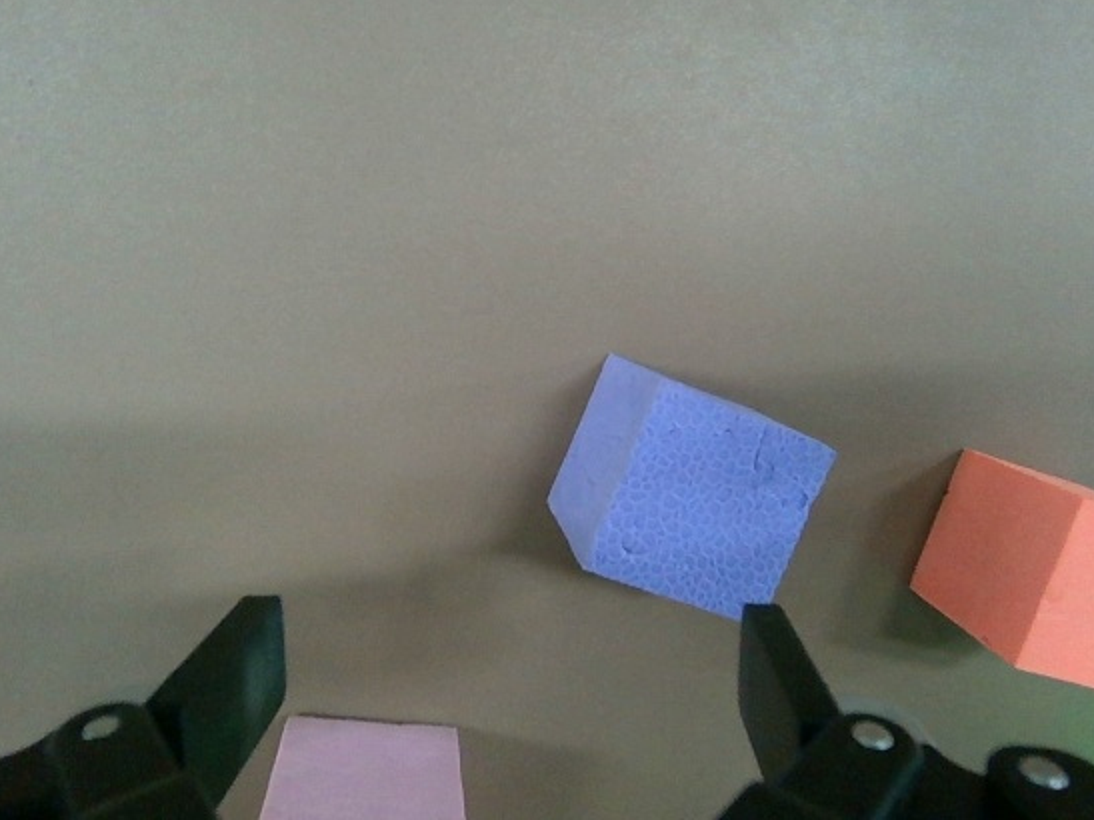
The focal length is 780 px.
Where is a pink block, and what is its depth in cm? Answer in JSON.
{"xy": [365, 771], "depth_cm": 25.2}
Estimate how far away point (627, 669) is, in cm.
29.2
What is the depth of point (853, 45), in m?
0.27
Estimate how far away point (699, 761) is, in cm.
30.4
